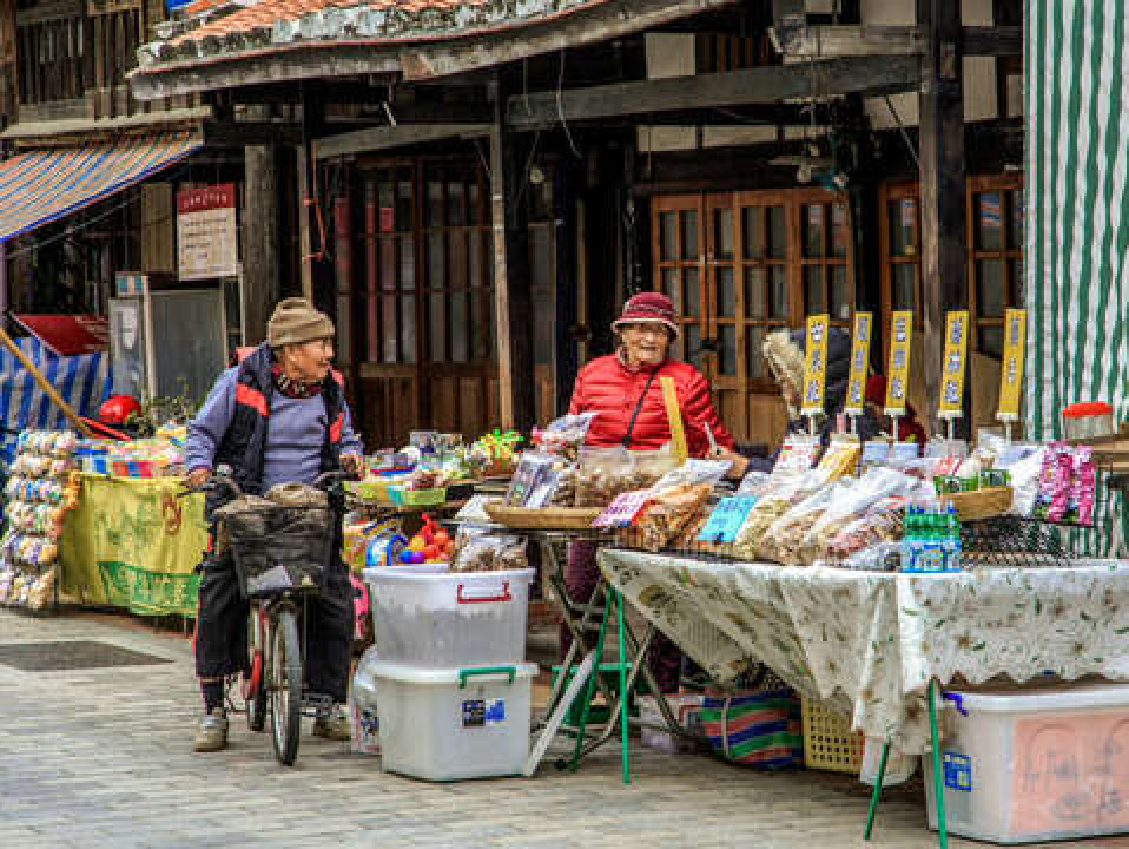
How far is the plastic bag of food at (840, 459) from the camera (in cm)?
1580.3
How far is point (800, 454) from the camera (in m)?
16.02
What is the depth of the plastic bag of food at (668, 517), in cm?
1614.6
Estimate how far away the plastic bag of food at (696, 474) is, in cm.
1637.5
